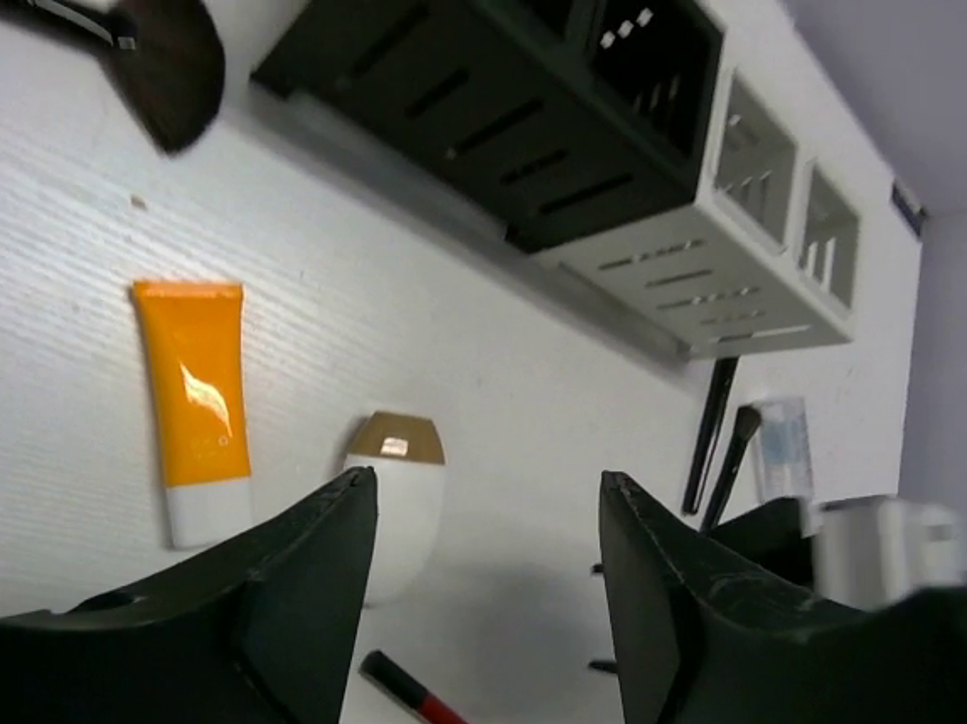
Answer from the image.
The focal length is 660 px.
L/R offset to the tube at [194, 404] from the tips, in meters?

About 0.133m to the left, I think.

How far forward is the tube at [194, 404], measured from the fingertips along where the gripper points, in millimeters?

About 101mm.

